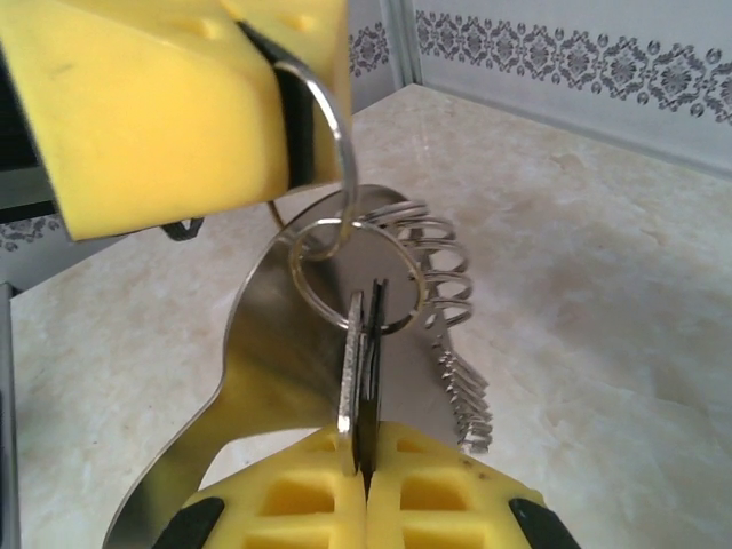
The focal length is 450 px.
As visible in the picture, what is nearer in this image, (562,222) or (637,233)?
(637,233)

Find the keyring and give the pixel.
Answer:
(333, 114)

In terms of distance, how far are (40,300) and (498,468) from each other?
0.59 meters

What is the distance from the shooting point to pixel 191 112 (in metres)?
0.05

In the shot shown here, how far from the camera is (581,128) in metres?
0.60

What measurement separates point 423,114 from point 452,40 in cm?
13.4

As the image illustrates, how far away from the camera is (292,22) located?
0.201ft

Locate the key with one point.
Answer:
(357, 366)

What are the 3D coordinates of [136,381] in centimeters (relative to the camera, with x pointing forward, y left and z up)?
(44.1, 22.7, -10.1)

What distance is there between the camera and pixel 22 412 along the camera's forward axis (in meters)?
0.45

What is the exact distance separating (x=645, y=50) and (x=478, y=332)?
0.38m

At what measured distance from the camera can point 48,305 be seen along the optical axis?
22.27 inches

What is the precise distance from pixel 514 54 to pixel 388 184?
10.62 inches

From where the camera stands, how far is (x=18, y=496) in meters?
0.38

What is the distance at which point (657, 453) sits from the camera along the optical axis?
0.29 meters

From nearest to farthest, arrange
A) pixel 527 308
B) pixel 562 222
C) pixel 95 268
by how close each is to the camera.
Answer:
1. pixel 527 308
2. pixel 562 222
3. pixel 95 268

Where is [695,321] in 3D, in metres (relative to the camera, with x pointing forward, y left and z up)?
(0.352, -0.261, -0.034)

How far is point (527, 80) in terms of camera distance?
0.63 metres

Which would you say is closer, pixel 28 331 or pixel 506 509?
pixel 506 509
